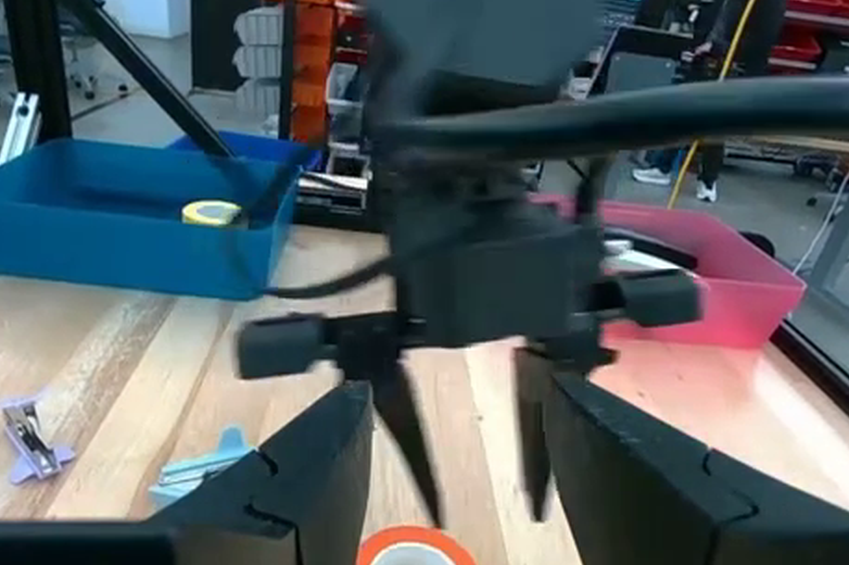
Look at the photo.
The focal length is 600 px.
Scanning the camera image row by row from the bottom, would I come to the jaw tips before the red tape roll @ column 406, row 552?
no
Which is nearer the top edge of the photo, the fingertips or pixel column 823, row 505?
the fingertips
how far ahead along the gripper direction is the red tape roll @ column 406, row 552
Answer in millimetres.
128 millimetres
